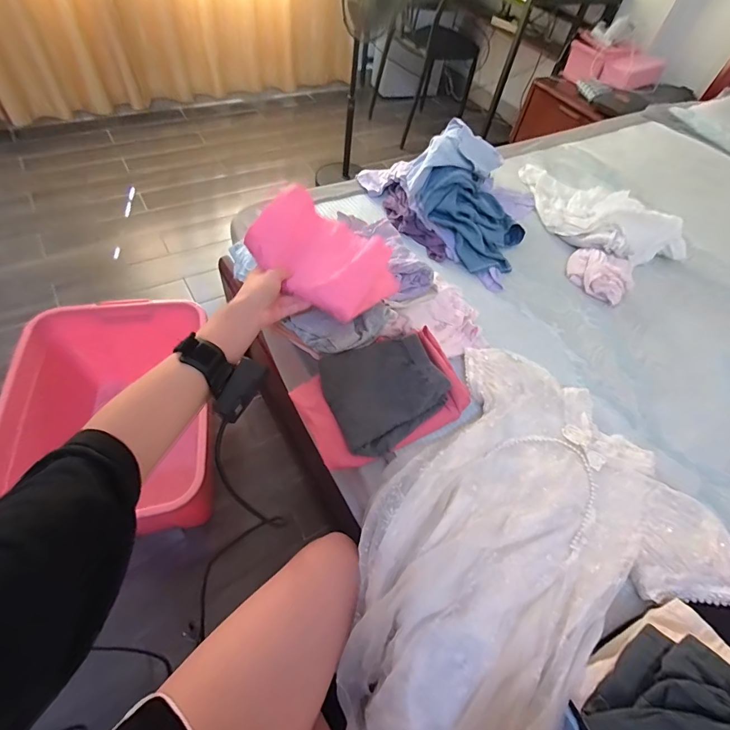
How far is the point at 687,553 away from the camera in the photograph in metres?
0.507

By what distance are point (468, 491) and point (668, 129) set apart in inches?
58.40

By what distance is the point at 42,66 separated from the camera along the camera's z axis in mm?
1723

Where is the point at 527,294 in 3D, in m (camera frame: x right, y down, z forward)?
(0.334, -0.144, 0.807)

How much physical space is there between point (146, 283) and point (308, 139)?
1123 millimetres

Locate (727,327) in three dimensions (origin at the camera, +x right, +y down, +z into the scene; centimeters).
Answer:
(75.7, -7.9, 82.0)

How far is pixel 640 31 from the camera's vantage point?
1.719 meters

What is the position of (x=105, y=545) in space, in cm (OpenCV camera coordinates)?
(-19.3, 13.4, 29.2)

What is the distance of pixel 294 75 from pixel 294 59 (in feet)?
0.257

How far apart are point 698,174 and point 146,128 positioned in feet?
7.656

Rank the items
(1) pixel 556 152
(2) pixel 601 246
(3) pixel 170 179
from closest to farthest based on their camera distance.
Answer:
(2) pixel 601 246 < (1) pixel 556 152 < (3) pixel 170 179

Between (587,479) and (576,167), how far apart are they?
0.955 m

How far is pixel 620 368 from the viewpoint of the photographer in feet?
2.362

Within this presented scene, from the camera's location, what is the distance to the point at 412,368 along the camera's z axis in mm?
606

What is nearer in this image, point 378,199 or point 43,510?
point 43,510

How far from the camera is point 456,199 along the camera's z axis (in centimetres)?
80.6

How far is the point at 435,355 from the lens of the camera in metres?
0.614

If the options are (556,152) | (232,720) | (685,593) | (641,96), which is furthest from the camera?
(641,96)

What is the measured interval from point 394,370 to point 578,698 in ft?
1.416

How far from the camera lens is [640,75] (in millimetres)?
1663

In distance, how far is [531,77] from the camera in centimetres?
208.4

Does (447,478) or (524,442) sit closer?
(447,478)

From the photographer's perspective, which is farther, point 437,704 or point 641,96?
point 641,96
